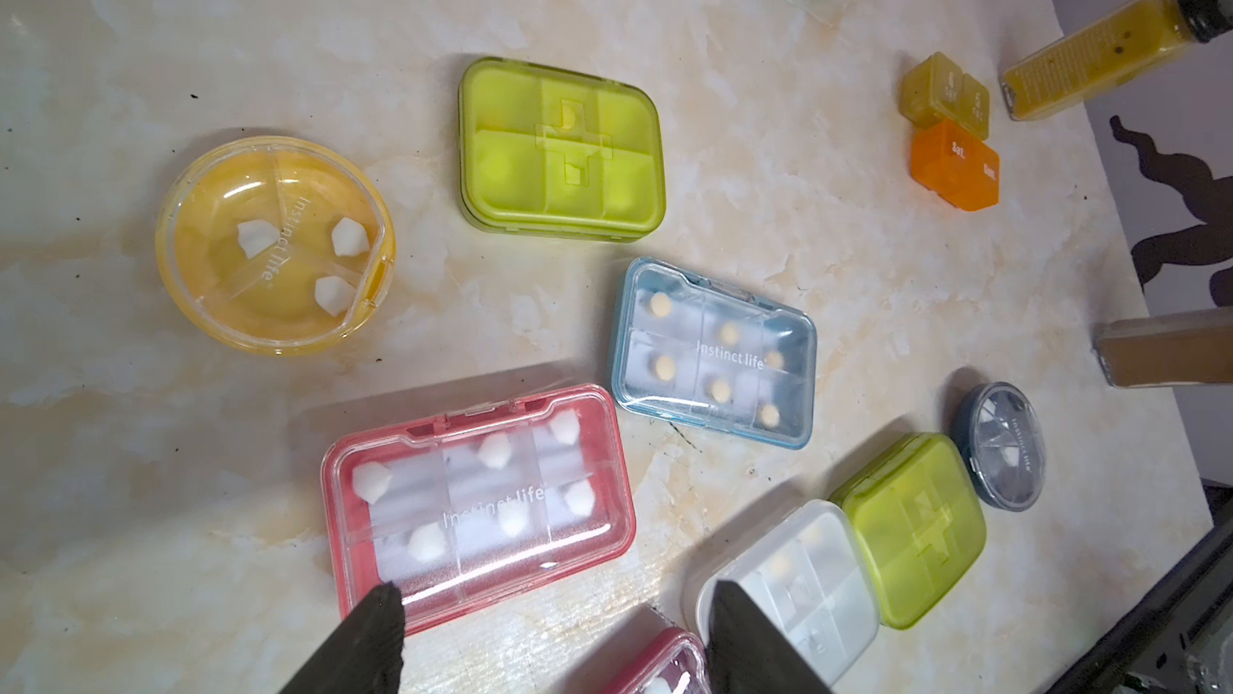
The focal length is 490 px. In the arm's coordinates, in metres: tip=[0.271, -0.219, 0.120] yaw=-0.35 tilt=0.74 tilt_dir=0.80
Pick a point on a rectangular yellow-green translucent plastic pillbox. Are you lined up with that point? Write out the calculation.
Rectangular yellow-green translucent plastic pillbox: at (561, 133)
Going straight down, the gripper lands at: (459, 542)
Gap right in the image: about 0.039 m
Gap up in the image: about 0.160 m
Image right, in the arm's axes = (cos(yaw), sin(yaw)) = (cos(-0.35), sin(-0.35)) = (0.939, -0.343)
Image up, in the arm's axes = (-sin(yaw), cos(yaw)) = (0.343, 0.939)
Move = gap right * image right + gap up * image up = 0.039 * (0.939, -0.343) + 0.160 * (0.343, 0.939) = (0.092, 0.137) m
Goal = tip + move = (0.271, -0.219) + (0.092, 0.137) = (0.363, -0.082) m
Length of the move = sqrt(0.092^2 + 0.137^2) = 0.165 m
Lined up (within 0.02 m)? 0.165 >= 0.02, so no
